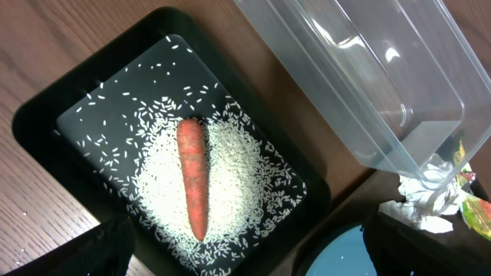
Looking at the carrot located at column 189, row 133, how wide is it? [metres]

0.024

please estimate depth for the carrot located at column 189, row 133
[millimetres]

253

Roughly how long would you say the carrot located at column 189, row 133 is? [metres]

0.127

